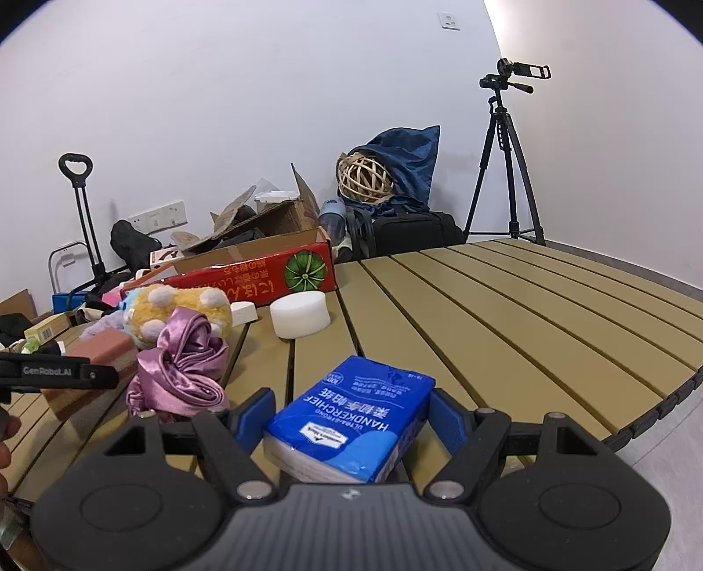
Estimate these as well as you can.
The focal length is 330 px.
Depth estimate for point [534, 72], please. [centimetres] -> 77.0cm
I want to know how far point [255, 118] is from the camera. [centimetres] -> 99.7cm
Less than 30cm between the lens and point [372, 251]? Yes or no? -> No
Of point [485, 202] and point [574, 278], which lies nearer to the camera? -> Point [574, 278]
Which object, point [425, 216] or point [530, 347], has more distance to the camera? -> Point [425, 216]
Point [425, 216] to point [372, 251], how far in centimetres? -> 29.8cm
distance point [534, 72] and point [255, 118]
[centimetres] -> 102.9cm
